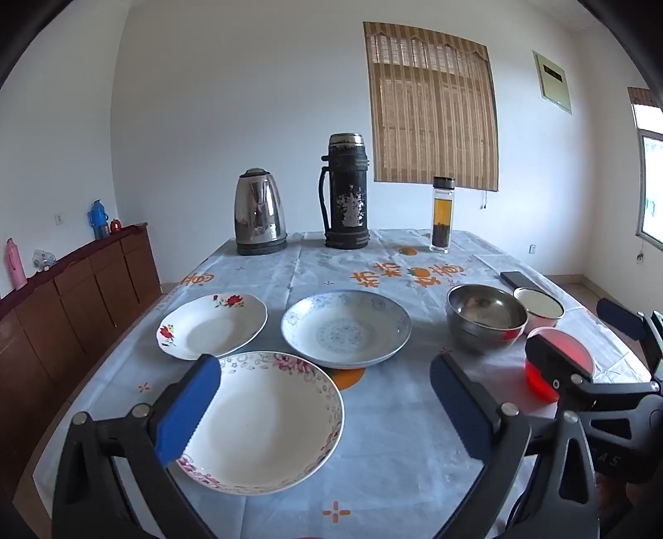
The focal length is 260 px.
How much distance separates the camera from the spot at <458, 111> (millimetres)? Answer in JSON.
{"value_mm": 1537}

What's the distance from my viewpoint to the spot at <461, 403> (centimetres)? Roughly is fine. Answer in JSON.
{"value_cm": 8}

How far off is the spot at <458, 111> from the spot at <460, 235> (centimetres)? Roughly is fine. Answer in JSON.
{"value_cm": 156}

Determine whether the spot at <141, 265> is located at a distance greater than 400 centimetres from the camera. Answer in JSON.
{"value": false}

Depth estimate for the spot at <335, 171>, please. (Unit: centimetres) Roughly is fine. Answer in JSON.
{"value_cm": 64}

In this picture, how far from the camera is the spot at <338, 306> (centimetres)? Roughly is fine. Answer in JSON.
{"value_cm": 41}

